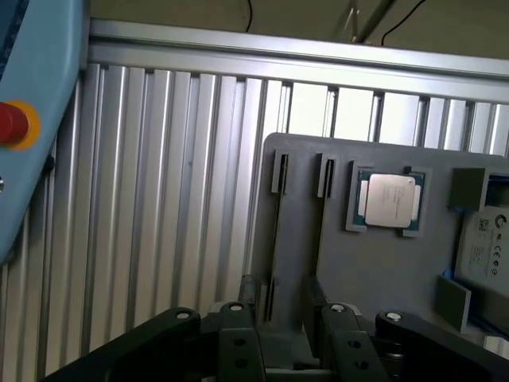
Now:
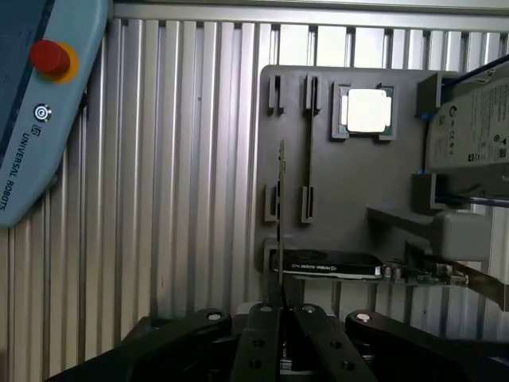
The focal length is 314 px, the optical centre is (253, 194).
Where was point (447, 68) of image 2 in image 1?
[491, 149]
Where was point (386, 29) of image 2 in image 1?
[421, 96]
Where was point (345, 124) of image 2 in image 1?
[363, 215]
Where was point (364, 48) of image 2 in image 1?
[393, 120]
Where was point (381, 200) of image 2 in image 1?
[397, 303]
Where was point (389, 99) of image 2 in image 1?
[418, 187]
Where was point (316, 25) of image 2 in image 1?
[337, 87]
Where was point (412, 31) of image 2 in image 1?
[453, 101]
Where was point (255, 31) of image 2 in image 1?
[262, 88]
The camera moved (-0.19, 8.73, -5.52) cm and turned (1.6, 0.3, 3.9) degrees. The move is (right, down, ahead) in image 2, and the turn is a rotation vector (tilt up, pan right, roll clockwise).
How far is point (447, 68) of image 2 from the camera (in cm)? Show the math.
Match in image 1: (491, 149)
Lens distortion: small
Corrected for the turn = (491, 149) rotated by (-1.6, -0.3, -3.9) degrees = (484, 142)
Parallax in y = 142 - 68 = 74 px
Pixels from centre = 142 - 194 = -52 px
Depth = (focal length × move down - pixels from centre × move ahead) / parallax = (314 × 8.73 - (-52) × (-5.52)) / 74 = (2741.22 - 287.04) / 74 = 2454.18 / 74 = 33.2 cm
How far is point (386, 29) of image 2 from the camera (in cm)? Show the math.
Match in image 1: (421, 96)
Lens distortion: small
Corrected for the turn = (421, 96) rotated by (-1.6, -0.3, -3.9) degrees = (411, 95)
Parallax in y = 95 - 29 = 66 px
Pixels from centre = 95 - 194 = -99 px
Depth = (focal length × move down - pixels from centre × move ahead) / parallax = (314 × 8.73 - (-99) × (-5.52)) / 66 = (2741.22 - 546.48) / 66 = 2194.74 / 66 = 33.3 cm
